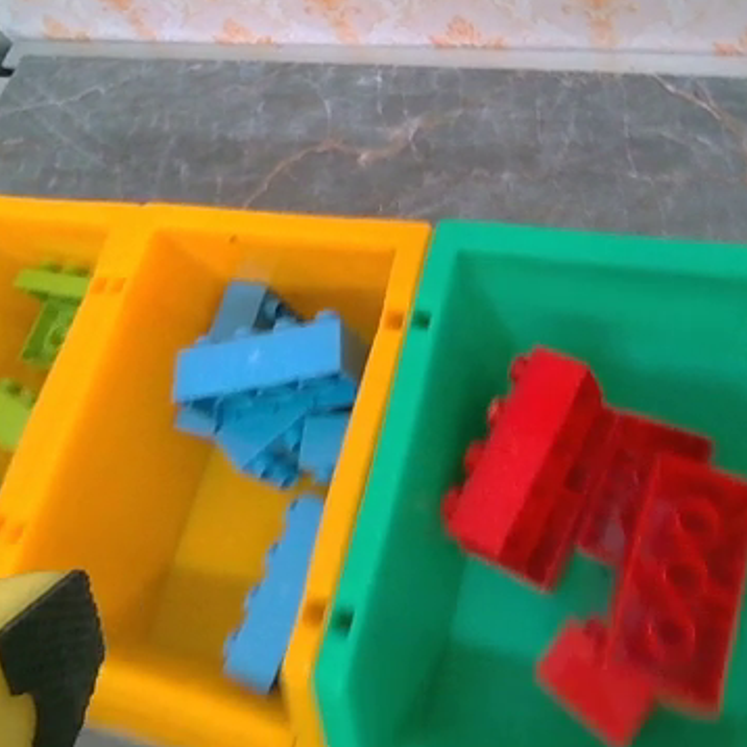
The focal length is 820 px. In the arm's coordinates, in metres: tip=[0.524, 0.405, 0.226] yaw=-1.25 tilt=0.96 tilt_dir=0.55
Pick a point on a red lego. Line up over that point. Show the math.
Red lego: at (514, 514)
Going straight down, the gripper lands at: (648, 673)
Gap right in the picture ≈ -0.032 m
Gap up in the picture ≈ 0.042 m
Picture right, in the arm's axes = (cos(yaw), sin(yaw)) = (cos(-1.25), sin(-1.25)) = (0.315, -0.949)
Picture up, in the arm's axes = (-sin(yaw), cos(yaw)) = (0.949, 0.315)
Move = gap right × picture right + gap up × picture up = -0.032 × (0.315, -0.949) + 0.042 × (0.949, 0.315) = (0.030, 0.044) m
Target = tip + move = (0.524, 0.405) + (0.030, 0.044) = (0.554, 0.449) m
Distance to move = √(0.030² + 0.044²) = 0.053 m
Already lined up (within 0.02 m)? 0.053 ≥ 0.02, so no
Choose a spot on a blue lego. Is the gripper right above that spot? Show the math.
Blue lego: at (255, 649)
Going straight down, the gripper lands at: (648, 673)
Gap right in the picture ≈ -0.129 m
Gap up in the picture ≈ 0.009 m
Picture right, in the arm's axes = (cos(yaw), sin(yaw)) = (cos(-1.25), sin(-1.25)) = (0.315, -0.949)
Picture up, in the arm's axes = (-sin(yaw), cos(yaw)) = (0.949, 0.315)
Move = gap right × picture right + gap up × picture up = -0.129 × (0.315, -0.949) + 0.009 × (0.949, 0.315) = (-0.032, 0.125) m
Target = tip + move = (0.524, 0.405) + (-0.032, 0.125) = (0.492, 0.530) m
Distance to move = √((-0.032)² + 0.125²) = 0.129 m
Lined up (within 0.02 m)? 0.129 ≥ 0.02, so no
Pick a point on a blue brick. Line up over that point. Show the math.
Blue brick: at (297, 353)
Going straight down, the gripper lands at: (648, 673)
Gap right in the picture ≈ -0.103 m
Gap up in the picture ≈ 0.099 m
Picture right, in the arm's axes = (cos(yaw), sin(yaw)) = (cos(-1.25), sin(-1.25)) = (0.315, -0.949)
Picture up, in the arm's axes = (-sin(yaw), cos(yaw)) = (0.949, 0.315)
Move = gap right × picture right + gap up × picture up = -0.103 × (0.315, -0.949) + 0.099 × (0.949, 0.315) = (0.062, 0.129) m
Target = tip + move = (0.524, 0.405) + (0.062, 0.129) = (0.586, 0.534) m
Distance to move = √(0.062² + 0.129²) = 0.143 m
Already lined up (within 0.02 m)? 0.143 ≥ 0.02, so no
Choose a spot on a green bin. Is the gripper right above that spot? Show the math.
Green bin: at (704, 336)
Going straight down, the gripper lands at: (648, 673)
Gap right in the picture ≈ 0.028 m
Gap up in the picture ≈ 0.097 m
Picture right, in the arm's axes = (cos(yaw), sin(yaw)) = (cos(-1.25), sin(-1.25)) = (0.315, -0.949)
Picture up, in the arm's axes = (-sin(yaw), cos(yaw)) = (0.949, 0.315)
Move = gap right × picture right + gap up × picture up = 0.028 × (0.315, -0.949) + 0.097 × (0.949, 0.315) = (0.101, 0.004) m
Target = tip + move = (0.524, 0.405) + (0.101, 0.004) = (0.625, 0.409) m
Distance to move = √(0.101² + 0.004²) = 0.101 m
Lined up (within 0.02 m)? 0.101 ≥ 0.02, so no
